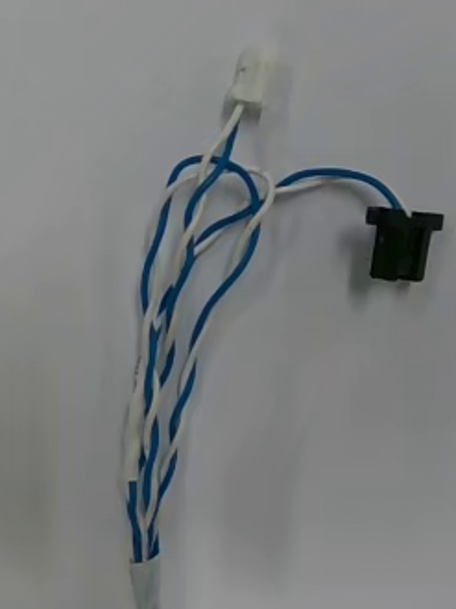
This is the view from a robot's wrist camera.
Q: Determine the distance from the surface at (x=311, y=113) to the surface at (x=120, y=569).
A) 158 millimetres
B) 41 millimetres
C) 80 millimetres
A: C
Q: Depth reading at the surface at (x=209, y=26)?
A) 325 millimetres
B) 188 millimetres
C) 109 millimetres
D) 560 millimetres
A: C
Q: distance from the surface at (x=189, y=303) to the surface at (x=447, y=336)?
A) 72 millimetres
B) 40 millimetres
A: B
Q: Need depth of the surface at (x=324, y=598) from the camera.
A) 122 millimetres
B) 331 millimetres
C) 74 millimetres
D) 201 millimetres
A: A
Q: Range to the surface at (x=311, y=113)?
A) 209 millimetres
B) 392 millimetres
C) 111 millimetres
A: C
Q: What's the z-distance of the surface at (x=120, y=569) from the camera?
A) 66 millimetres
B) 223 millimetres
C) 36 millimetres
D) 122 millimetres
A: D
